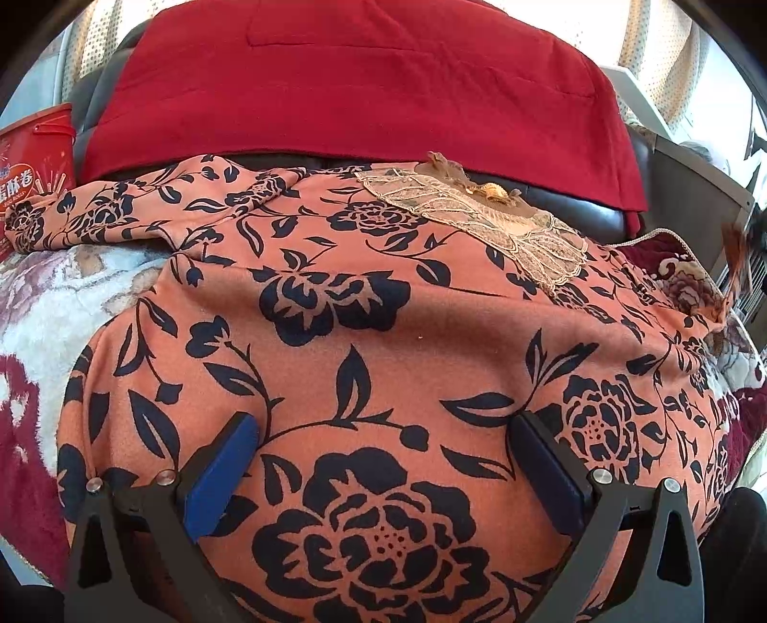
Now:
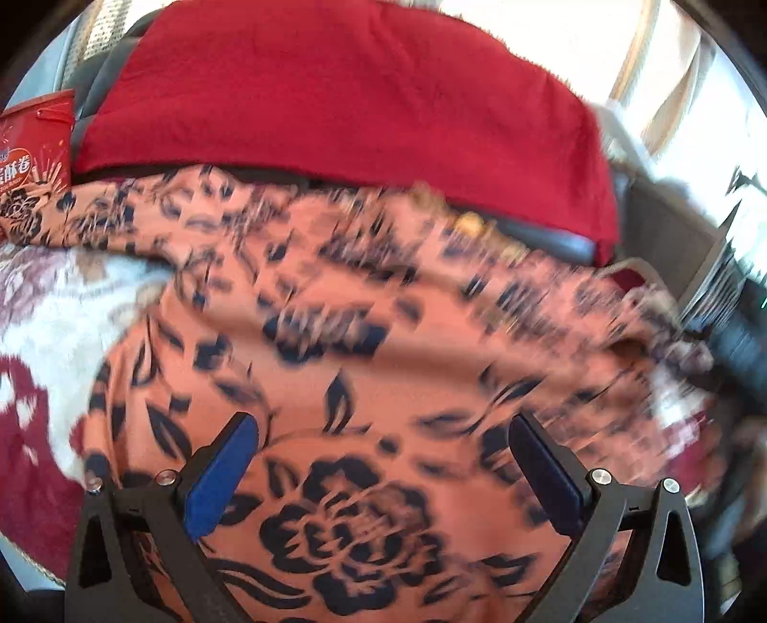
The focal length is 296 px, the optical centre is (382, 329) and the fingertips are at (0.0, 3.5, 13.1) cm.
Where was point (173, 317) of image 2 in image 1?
[167, 300]
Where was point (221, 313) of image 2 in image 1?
[215, 289]
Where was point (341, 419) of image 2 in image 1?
[353, 407]
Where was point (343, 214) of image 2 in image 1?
[356, 186]
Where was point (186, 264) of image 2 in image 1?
[182, 246]
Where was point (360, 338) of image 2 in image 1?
[373, 308]
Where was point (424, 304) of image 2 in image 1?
[449, 269]
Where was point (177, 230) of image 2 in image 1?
[176, 216]
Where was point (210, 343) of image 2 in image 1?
[205, 326]
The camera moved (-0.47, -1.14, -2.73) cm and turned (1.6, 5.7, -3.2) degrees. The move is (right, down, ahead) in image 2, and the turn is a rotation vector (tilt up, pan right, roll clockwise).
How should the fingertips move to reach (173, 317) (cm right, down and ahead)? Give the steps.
Match in image 1: (167, 300)
Lens distortion: too large to triangulate
Estimated depth ≈ 15.0 cm
Right of the camera ≈ -12.9 cm
Down from the camera ≈ -0.7 cm
Offset = (right, down, depth) − fingertips = (-12.9, -0.7, 15.0) − (0.0, 3.5, 13.1) = (-12.9, -4.2, 1.9) cm
If I closed now, would that point be between the fingertips? no
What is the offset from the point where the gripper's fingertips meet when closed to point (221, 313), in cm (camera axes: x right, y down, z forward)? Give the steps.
Match in image 1: (215, 289)
Lens distortion: significant, but it mostly cancels in the depth
Without the rotation = (215, 289) rotated by (-1.6, -5.7, 3.2) degrees = (177, 284)
Disparity in x = 177 − 221 = -44 px
Pixels from centre = 177 − 382 = -205 px
Depth = (focal length × move right − pixels from centre × move ahead) / disparity = (296 × (-0.47) − (-205) × (-2.73)) / (-44) = (-139.12 − 559.65) / (-44) = -698.77 / (-44) = 15.9 cm
Right of the camera ≈ -9.7 cm
Down from the camera ≈ -1.0 cm
Offset = (right, down, depth) − fingertips = (-9.7, -1.0, 15.9) − (0.0, 3.5, 13.1) = (-9.7, -4.5, 2.8) cm
If I closed now, would that point be between the fingertips? no
